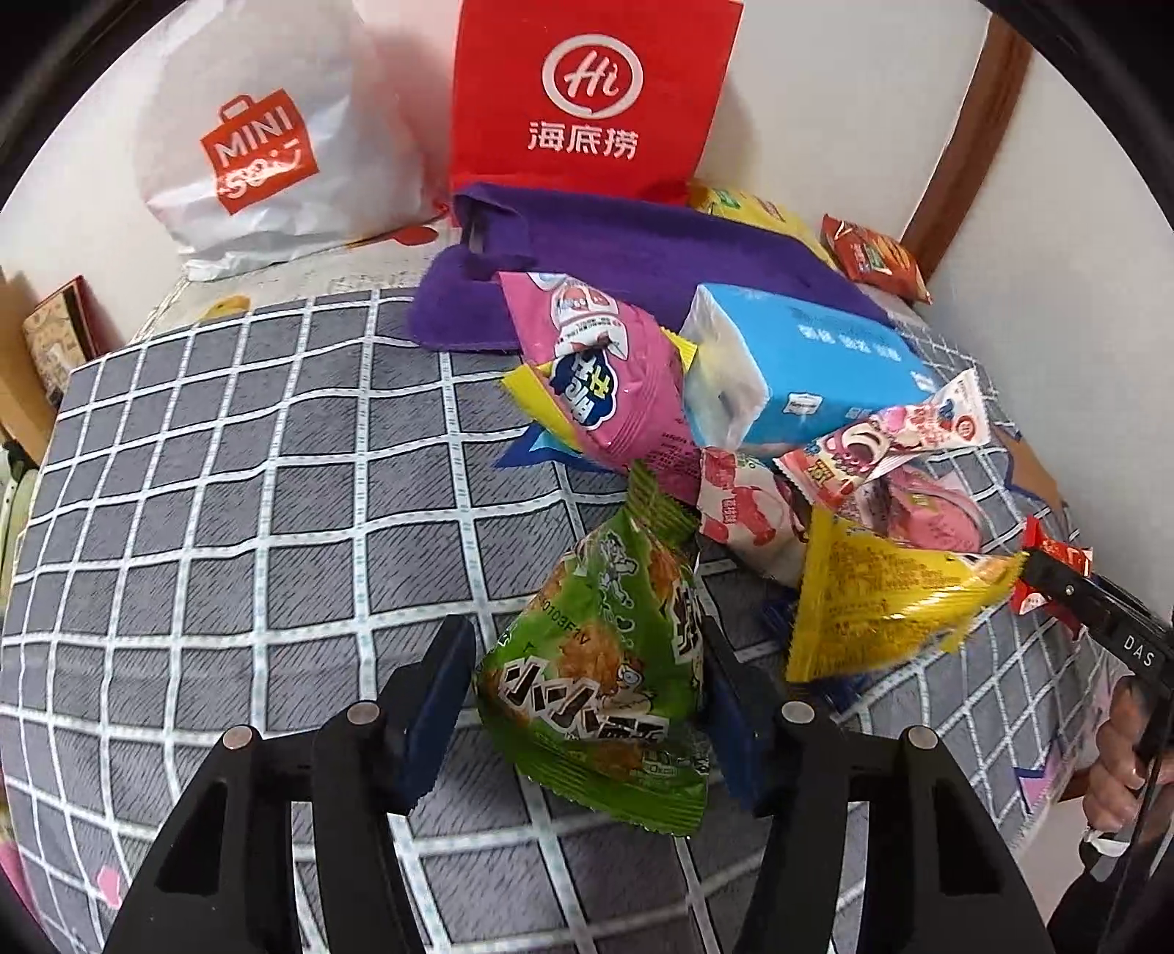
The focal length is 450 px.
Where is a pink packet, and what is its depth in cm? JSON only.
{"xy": [617, 372], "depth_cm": 14.8}
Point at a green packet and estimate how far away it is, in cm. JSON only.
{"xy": [588, 690], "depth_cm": 9.3}
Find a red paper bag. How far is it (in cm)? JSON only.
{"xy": [601, 130], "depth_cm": 28.8}
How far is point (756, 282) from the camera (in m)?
0.341
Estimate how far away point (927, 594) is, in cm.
11.1
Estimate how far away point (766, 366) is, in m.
0.168
